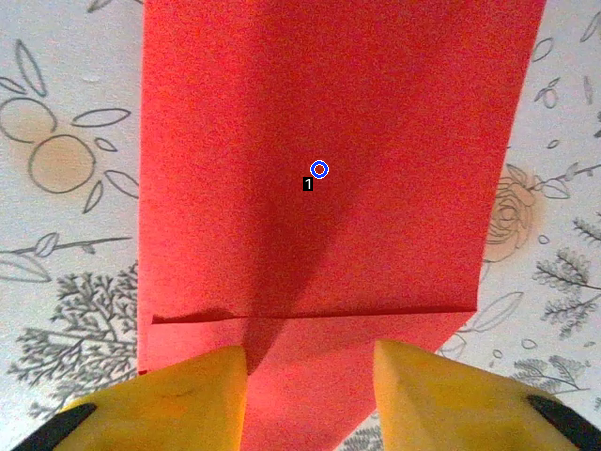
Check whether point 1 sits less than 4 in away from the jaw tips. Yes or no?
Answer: yes
